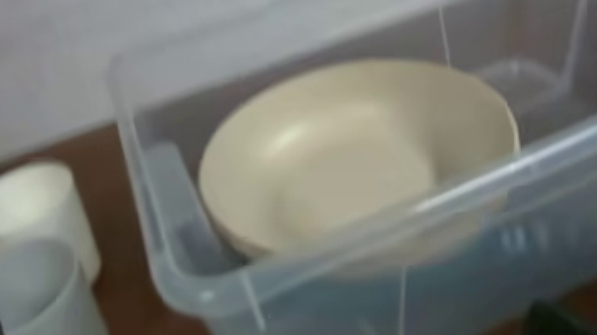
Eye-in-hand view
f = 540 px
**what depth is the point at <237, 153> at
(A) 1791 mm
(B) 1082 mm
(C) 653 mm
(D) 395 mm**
D

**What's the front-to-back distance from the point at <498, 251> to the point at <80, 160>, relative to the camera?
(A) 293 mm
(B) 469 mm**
A

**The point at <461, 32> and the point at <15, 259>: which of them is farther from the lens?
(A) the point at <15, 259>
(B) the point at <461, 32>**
B

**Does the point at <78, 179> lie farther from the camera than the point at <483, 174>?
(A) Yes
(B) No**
A

